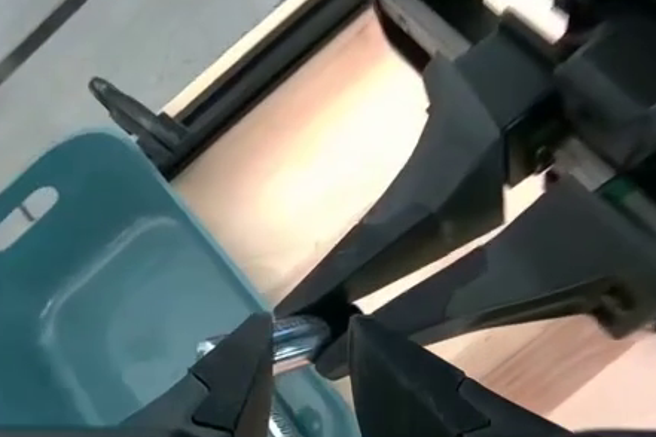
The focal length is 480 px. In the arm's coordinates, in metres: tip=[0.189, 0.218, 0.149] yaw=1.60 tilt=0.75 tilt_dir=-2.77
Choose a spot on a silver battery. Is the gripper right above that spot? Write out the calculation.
Silver battery: pixel (292, 338)
Spot straight below the gripper: (328, 350)
Offset right in the picture ≈ -0.008 m
Offset up in the picture ≈ 0.003 m
Picture right, in the arm's axes = (cos(yaw), sin(yaw)) = (cos(1.60), sin(1.60)) = (-0.029, 1.000)
Picture up, in the arm's axes = (-sin(yaw), cos(yaw)) = (-1.000, -0.029)
Move = offset right * picture right + offset up * picture up = -0.008 * (-0.029, 1.000) + 0.003 * (-1.000, -0.029) = (-0.003, -0.008) m
Goal = tip + move = (0.189, 0.218) + (-0.003, -0.008) = (0.186, 0.210) m
Length of the move = sqrt((-0.003)^2 + (-0.008)^2) = 0.009 m
Lined up (within 0.02 m)? 0.009 < 0.02, so yes
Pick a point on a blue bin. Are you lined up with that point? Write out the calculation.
Blue bin: pixel (87, 305)
Spot straight below the gripper: (328, 350)
Offset right in the picture ≈ -0.166 m
Offset up in the picture ≈ 0.052 m
Picture right, in the arm's axes = (cos(yaw), sin(yaw)) = (cos(1.60), sin(1.60)) = (-0.029, 1.000)
Picture up, in the arm's axes = (-sin(yaw), cos(yaw)) = (-1.000, -0.029)
Move = offset right * picture right + offset up * picture up = -0.166 * (-0.029, 1.000) + 0.052 * (-1.000, -0.029) = (-0.047, -0.168) m
Goal = tip + move = (0.189, 0.218) + (-0.047, -0.168) = (0.142, 0.050) m
Length of the move = sqrt((-0.047)^2 + (-0.168)^2) = 0.174 m
Lined up (within 0.02 m)? 0.174 >= 0.02, so no
